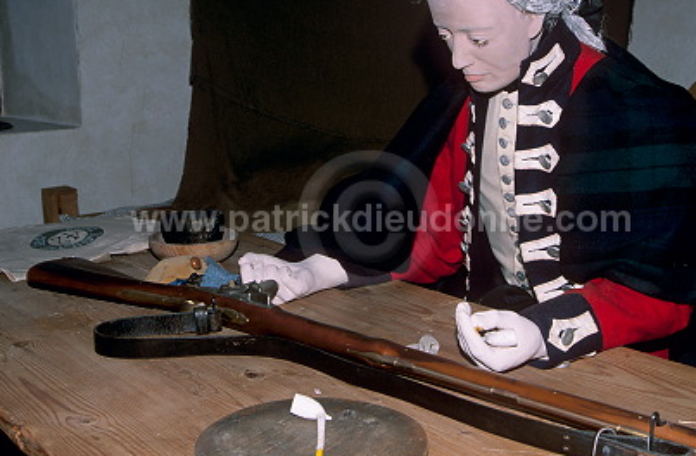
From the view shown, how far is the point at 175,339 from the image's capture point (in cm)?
151

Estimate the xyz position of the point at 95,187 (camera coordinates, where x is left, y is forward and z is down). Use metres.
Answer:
(1.13, 4.07, -0.18)

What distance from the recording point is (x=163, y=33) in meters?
4.12

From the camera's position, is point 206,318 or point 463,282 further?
point 463,282

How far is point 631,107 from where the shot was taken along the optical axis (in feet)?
5.68

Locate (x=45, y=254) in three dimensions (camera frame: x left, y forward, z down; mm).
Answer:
(724, 2179, 64)

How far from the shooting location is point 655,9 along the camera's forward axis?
3.91 m

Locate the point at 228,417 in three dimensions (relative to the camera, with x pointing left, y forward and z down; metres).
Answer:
(0.16, 1.24, 0.26)

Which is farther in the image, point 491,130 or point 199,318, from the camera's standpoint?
point 491,130

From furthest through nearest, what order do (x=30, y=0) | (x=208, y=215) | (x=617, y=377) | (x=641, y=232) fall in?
(x=30, y=0) > (x=208, y=215) > (x=641, y=232) > (x=617, y=377)

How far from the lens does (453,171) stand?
209 cm

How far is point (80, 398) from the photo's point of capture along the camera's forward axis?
1.37 m

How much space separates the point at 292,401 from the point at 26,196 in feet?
9.56

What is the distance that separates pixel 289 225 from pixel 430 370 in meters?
2.85

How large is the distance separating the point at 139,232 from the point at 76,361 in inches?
34.1

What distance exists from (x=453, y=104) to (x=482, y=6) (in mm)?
418

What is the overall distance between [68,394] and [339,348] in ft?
1.38

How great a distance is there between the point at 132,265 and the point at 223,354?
2.32 ft

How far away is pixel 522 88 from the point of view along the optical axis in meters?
1.82

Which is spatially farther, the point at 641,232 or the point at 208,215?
the point at 208,215

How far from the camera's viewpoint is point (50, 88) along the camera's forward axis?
402 centimetres

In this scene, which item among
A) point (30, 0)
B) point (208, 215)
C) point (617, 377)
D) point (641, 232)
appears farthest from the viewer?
point (30, 0)

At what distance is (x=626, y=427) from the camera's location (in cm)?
109
